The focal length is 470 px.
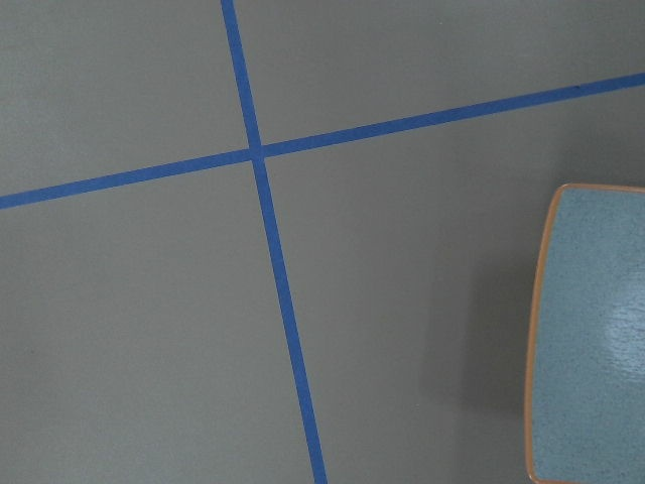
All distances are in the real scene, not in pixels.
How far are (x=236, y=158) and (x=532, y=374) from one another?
0.894ft

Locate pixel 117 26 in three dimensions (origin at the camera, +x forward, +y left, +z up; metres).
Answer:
(0.378, 0.166, 0.176)

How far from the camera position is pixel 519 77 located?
382mm

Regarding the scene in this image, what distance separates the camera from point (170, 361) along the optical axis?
0.377 m

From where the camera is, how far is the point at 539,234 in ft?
1.248

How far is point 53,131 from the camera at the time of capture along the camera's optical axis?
0.377 metres

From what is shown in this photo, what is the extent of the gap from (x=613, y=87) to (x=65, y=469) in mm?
544

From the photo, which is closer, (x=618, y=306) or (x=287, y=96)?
(x=618, y=306)

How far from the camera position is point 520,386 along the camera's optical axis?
14.98 inches

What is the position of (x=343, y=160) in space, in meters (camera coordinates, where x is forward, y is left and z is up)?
(0.380, -0.017, 0.068)

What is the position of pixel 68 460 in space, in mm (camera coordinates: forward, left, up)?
(375, 205, -174)

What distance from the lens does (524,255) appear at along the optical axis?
38.1 cm

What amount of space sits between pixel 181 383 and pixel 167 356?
2.5cm

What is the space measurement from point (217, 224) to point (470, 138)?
0.711 ft

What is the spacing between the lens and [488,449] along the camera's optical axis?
380 mm

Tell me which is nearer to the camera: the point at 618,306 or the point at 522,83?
the point at 618,306

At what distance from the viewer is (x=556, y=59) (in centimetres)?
38.2

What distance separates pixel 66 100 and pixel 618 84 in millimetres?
450

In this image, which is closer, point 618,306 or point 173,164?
point 618,306

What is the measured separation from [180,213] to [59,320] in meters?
0.130

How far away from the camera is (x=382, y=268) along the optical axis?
38.0 cm
